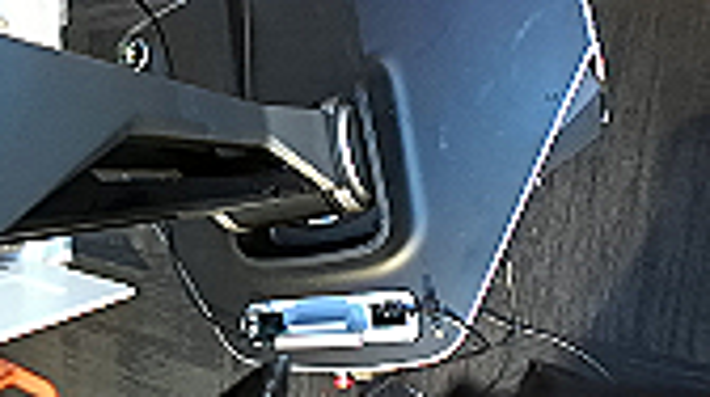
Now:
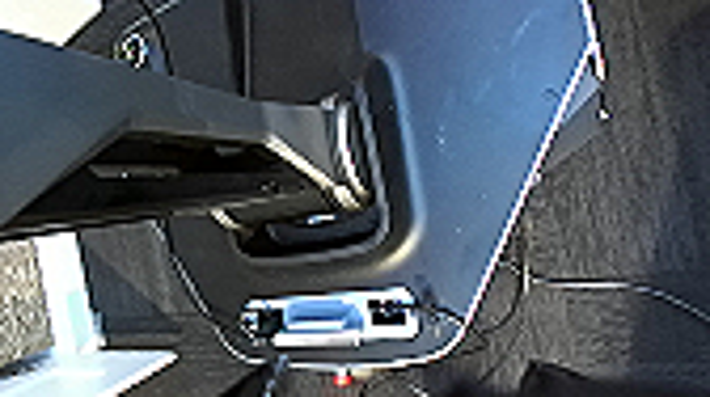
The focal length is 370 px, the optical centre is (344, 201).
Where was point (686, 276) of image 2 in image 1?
[617, 351]
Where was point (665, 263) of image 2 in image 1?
[603, 335]
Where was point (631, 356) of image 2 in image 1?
out of view
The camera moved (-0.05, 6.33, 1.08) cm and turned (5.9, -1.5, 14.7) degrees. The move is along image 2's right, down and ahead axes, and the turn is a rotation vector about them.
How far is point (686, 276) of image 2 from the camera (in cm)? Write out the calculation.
In image 1: (617, 351)
Lens distortion: small
With the camera's turn undone = (617, 351) rotated by (-5.9, 1.5, -14.7) degrees = (680, 319)
Shift in y = 319 - 276 = 43 px
Pixels from centre = 319 - 201 = 118 px
Depth = (focal length * move down - pixels from centre * move ahead) / shift = (370 * 6.33 - 118 * 1.08) / 43 = (2342.1 - 127.44) / 43 = 2214.66 / 43 = 51.5 cm
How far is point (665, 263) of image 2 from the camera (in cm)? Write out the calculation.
In image 1: (603, 335)
Lens distortion: small
With the camera's turn undone = (603, 335) rotated by (-5.9, 1.5, -14.7) degrees = (659, 306)
Shift in y = 306 - 263 = 43 px
Pixels from centre = 306 - 201 = 105 px
Depth = (focal length * move down - pixels from centre * move ahead) / shift = (370 * 6.33 - 105 * 1.08) / 43 = (2342.1 - 113.4) / 43 = 2228.7 / 43 = 51.8 cm
